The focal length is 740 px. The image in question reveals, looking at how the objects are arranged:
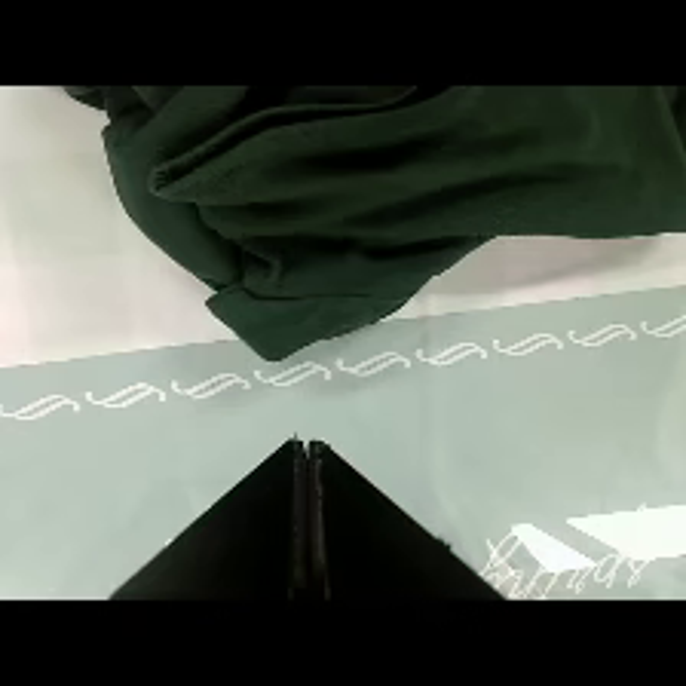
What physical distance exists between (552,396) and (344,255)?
5.18 inches

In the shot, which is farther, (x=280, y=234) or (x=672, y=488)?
(x=672, y=488)

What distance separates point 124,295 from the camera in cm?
29.8

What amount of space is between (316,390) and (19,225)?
0.137 metres

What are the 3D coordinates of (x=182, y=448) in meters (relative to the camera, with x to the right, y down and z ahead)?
(-0.059, 0.041, 0.318)

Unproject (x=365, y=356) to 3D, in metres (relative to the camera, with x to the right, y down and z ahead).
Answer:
(0.020, 0.001, 0.320)

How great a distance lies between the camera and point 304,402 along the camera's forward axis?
0.321 metres

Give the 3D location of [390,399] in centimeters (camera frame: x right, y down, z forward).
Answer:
(3.1, 2.0, 32.7)

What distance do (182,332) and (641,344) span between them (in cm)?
20.8

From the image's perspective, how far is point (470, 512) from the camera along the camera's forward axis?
0.348 meters

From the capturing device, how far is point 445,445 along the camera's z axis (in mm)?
337

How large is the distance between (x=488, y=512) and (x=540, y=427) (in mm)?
48

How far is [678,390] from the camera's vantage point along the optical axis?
0.348 meters

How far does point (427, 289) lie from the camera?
0.316 metres

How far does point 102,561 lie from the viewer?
32.5 centimetres

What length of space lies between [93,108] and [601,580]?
1.050ft

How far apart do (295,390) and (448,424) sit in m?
0.073

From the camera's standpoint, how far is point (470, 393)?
333 millimetres

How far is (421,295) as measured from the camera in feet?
1.038
